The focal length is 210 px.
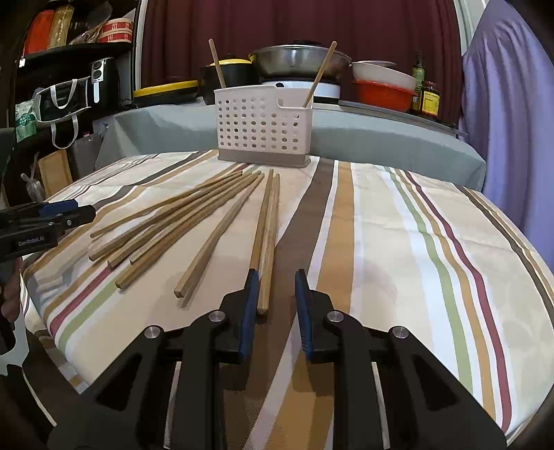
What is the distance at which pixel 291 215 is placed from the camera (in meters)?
0.220

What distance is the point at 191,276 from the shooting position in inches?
5.22

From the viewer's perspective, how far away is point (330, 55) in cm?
23.8

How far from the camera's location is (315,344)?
0.062 m

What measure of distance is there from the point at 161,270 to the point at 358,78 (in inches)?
26.36

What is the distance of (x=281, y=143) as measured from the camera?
0.354 meters

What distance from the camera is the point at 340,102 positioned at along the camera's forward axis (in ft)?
1.620

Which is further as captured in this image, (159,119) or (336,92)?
(159,119)

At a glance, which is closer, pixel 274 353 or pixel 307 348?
pixel 307 348

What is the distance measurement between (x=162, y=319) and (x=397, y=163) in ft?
1.753

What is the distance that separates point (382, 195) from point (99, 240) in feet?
1.183

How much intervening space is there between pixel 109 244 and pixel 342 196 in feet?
0.897

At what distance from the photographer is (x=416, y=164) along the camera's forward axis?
1.405 feet

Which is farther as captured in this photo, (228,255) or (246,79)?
(246,79)

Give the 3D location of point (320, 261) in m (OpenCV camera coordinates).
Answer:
(0.033, 0.029, 0.160)

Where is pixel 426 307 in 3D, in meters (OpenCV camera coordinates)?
(0.104, 0.059, 0.114)

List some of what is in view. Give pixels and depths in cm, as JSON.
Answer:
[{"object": "striped tablecloth", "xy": [398, 242], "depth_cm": 17.9}, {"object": "chopsticks", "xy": [166, 222], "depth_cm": 20.2}]

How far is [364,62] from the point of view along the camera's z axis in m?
0.540
